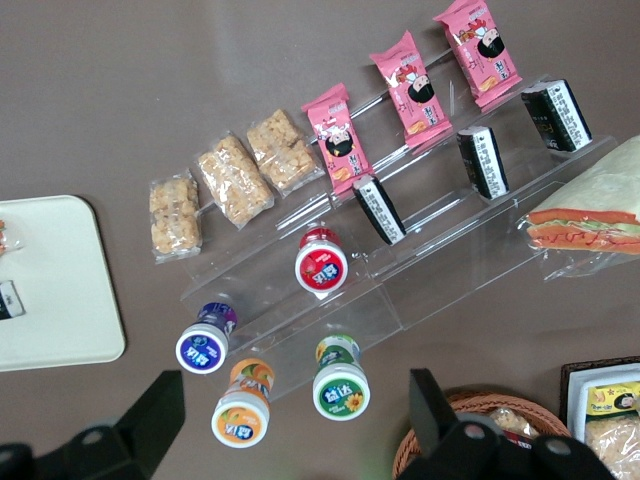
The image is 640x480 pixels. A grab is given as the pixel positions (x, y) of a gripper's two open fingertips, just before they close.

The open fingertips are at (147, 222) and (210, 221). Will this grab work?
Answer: Yes

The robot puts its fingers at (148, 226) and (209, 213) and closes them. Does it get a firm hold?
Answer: Yes

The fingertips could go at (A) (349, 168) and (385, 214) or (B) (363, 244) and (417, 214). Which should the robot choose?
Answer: B

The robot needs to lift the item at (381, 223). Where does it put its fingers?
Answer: [[357, 219], [397, 196]]

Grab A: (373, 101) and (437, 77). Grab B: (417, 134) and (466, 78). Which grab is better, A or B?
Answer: A

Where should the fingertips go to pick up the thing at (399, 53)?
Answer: [[383, 110], [432, 83]]

